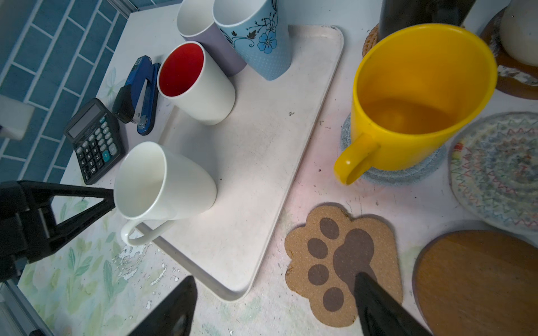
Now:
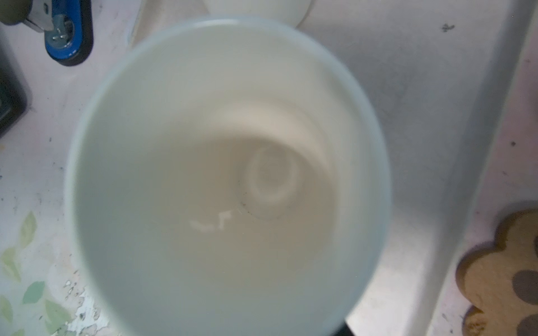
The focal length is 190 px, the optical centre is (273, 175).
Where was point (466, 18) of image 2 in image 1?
[299, 109]
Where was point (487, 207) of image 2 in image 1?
[304, 203]
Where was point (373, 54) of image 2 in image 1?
[258, 127]
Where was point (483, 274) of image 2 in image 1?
[295, 239]
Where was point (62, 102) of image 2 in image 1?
hidden
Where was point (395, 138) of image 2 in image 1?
[263, 167]
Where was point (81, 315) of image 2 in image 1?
[124, 249]
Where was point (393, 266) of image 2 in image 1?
[255, 232]
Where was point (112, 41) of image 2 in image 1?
[160, 124]
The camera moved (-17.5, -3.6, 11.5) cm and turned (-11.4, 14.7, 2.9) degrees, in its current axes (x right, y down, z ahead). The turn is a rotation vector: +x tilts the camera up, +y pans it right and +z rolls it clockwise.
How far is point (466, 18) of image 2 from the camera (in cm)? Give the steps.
Same point in image 1: (299, 109)
Lens distortion: small, but non-square pixels can throw off triangulation
Depth: about 13.7 cm
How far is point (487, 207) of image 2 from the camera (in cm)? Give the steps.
Same point in image 1: (304, 203)
Lens distortion: small
Without the rotation = (304, 203) rotated by (11.4, -14.7, -2.9) degrees = (255, 164)
Disparity in x = 255 - 487 = -232 px
Pixels from centre = 255 - 273 = -18 px
Depth = (focal length * move right - pixels from centre * move ahead) / disparity = (190 * (-17.5) - (-18) * 11.5) / (-232) = (-3325 - (-207)) / (-232) = -3118 / (-232) = 13.4 cm
